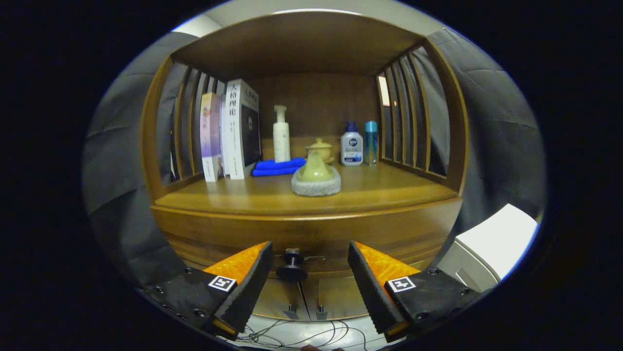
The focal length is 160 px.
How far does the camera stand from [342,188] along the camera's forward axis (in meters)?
0.245

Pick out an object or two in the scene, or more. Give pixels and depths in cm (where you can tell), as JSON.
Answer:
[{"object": "dark drawer knob", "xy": [292, 268]}, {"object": "countertop", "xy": [379, 192], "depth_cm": 22.1}]

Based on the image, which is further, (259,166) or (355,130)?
(355,130)

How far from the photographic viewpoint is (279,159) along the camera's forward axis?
39.6cm

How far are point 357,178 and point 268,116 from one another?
361 mm

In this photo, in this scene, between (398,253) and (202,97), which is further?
(202,97)

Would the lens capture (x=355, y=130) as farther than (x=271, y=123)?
No

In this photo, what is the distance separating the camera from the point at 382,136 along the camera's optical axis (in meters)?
0.467

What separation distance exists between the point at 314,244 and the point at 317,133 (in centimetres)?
39.8

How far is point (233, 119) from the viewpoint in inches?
11.03

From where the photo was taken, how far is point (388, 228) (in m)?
0.178

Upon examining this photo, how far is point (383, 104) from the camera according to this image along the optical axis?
422mm

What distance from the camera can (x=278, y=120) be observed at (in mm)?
389

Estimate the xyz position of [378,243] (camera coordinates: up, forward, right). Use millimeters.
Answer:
(-92, 184, 84)

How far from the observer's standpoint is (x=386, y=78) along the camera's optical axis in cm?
34.9

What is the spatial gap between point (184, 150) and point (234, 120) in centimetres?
14.6

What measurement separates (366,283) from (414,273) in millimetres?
33

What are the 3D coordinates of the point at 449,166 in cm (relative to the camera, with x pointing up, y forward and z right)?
(3.0, 20.2, 23.3)
